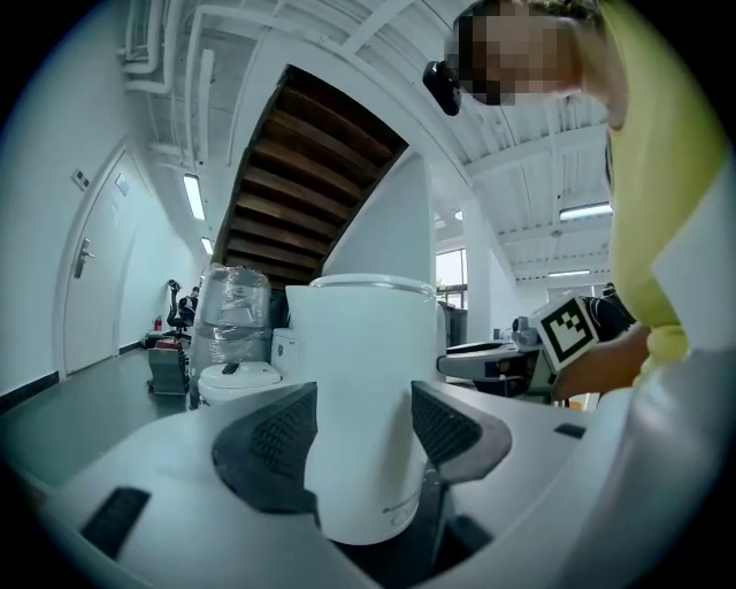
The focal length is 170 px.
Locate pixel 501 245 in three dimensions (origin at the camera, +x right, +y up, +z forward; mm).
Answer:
(2771, 1026, 3016)

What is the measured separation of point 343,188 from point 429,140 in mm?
974

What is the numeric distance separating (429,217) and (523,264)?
4.660 m

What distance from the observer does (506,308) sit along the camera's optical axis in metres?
5.202

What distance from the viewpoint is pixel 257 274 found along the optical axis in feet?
4.016

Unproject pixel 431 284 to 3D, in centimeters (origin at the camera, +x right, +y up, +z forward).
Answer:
(46.9, 7.6, 124.0)

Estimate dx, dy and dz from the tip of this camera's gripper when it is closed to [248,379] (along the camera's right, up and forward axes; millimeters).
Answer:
(-615, -375, 619)

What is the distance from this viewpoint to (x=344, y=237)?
231.6cm

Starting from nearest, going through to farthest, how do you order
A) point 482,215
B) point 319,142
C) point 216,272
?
point 216,272, point 319,142, point 482,215

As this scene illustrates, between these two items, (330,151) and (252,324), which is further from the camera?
(330,151)

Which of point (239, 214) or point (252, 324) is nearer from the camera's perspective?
point (252, 324)

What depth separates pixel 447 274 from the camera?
4964 millimetres

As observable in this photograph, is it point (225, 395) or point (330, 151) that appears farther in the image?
point (330, 151)

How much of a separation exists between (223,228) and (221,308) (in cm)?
123.4

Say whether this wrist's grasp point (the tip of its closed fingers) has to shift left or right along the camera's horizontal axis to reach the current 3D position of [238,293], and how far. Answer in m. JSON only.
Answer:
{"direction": "left", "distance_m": 0.949}

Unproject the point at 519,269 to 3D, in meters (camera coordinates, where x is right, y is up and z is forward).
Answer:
(4.252, 0.711, 3.971)

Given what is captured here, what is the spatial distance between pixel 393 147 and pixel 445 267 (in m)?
4.173

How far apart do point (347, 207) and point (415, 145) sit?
39.75 inches

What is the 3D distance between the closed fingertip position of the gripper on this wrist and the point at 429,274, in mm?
1236

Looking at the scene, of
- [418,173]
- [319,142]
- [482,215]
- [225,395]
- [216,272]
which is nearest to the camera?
[225,395]

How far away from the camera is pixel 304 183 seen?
1.582m

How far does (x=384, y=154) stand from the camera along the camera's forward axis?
149.3 cm

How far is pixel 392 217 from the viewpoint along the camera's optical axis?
1642 millimetres

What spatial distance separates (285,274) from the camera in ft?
7.689

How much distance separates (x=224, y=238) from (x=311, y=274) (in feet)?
4.185

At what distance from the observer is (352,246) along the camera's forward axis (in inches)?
83.44

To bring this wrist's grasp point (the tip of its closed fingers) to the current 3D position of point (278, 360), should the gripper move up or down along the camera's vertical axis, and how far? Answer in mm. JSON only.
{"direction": "down", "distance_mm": 384}
